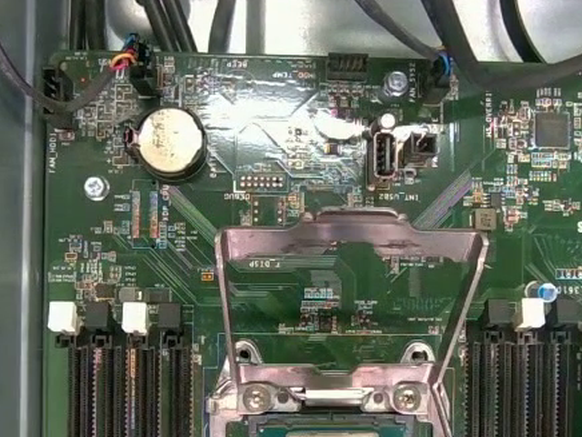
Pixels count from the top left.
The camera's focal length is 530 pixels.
To slide the round battery at (170, 142) toward the centre of the photo, which side of it should you push on, left or right? Return JSON.
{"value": "left"}
Gust hitting the round battery at (170, 142) on its outward-facing side: would it move left or right in the photo? Return JSON.
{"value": "right"}
